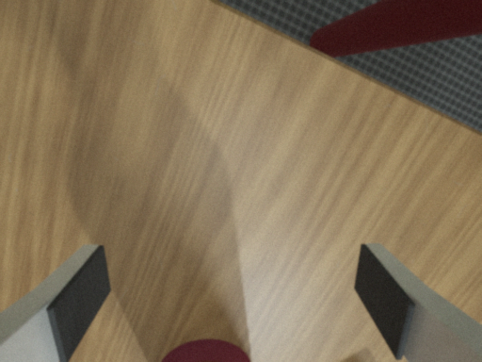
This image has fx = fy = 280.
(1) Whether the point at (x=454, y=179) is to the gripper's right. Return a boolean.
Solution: true
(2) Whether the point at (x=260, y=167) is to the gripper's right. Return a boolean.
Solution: true
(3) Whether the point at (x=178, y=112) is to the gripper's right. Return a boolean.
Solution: false
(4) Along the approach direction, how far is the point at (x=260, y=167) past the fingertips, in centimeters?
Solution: 6.0 cm along the approach axis.
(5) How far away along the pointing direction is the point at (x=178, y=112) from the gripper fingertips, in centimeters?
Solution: I'd say 5.6 cm.
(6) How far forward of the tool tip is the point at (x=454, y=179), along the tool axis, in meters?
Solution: Close to 0.067 m.
